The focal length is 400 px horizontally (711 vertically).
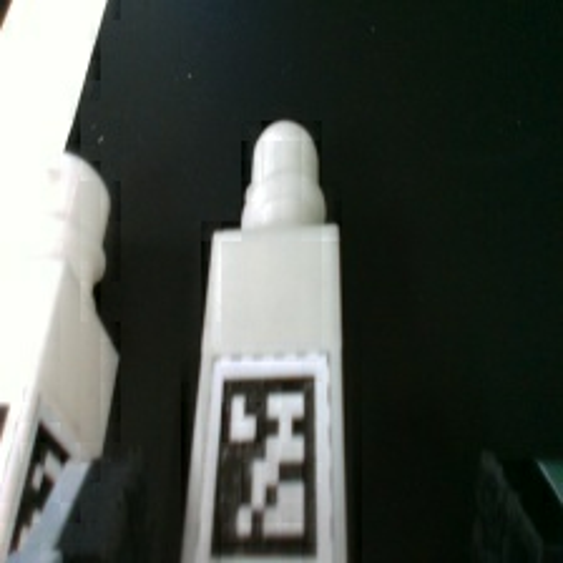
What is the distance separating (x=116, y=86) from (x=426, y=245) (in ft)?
0.420

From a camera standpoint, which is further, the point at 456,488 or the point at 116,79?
the point at 116,79

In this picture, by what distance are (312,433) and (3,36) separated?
184 millimetres

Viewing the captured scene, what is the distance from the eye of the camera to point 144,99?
0.163m

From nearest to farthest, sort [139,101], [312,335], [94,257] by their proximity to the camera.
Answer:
[312,335], [94,257], [139,101]

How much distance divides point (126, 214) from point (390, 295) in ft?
0.308

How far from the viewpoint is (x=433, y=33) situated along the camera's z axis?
0.521 ft

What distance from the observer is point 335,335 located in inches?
3.37

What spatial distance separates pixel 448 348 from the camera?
0.116 metres

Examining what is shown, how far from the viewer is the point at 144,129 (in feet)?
0.516

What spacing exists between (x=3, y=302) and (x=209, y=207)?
0.064 metres

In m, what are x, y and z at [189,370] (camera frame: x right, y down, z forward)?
(-0.029, 0.016, 0.122)

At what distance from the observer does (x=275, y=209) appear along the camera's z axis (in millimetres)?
105

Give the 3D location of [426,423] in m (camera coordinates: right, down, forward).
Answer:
(0.039, 0.023, 0.109)

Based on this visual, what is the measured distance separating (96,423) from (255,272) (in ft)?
0.179

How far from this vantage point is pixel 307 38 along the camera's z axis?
165 millimetres

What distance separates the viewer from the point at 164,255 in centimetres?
13.7

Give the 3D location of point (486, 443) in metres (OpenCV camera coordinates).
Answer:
(0.053, 0.025, 0.106)

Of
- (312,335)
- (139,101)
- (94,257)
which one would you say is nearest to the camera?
(312,335)

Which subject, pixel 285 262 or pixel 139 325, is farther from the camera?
pixel 139 325

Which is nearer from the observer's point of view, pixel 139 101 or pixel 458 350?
pixel 458 350

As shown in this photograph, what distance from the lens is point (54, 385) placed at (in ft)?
0.312

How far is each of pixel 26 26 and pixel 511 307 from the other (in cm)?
20.8
